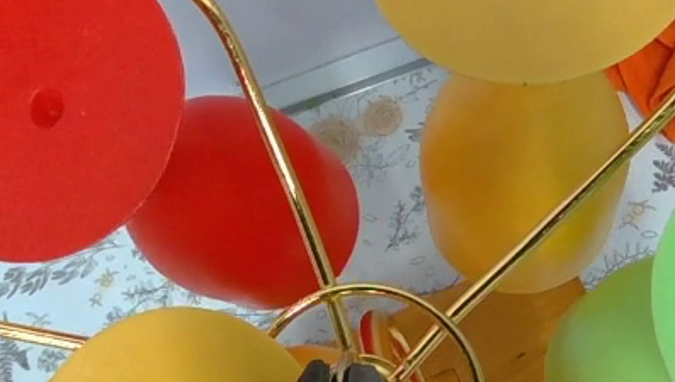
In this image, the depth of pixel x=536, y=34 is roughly 183 millimeters.
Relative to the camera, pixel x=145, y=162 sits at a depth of 181 millimeters.
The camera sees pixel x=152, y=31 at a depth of 186 millimeters.
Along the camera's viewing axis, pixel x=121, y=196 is 180 millimeters out.
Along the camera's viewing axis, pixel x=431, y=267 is 495 millimeters out.
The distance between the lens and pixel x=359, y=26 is 528 millimeters.
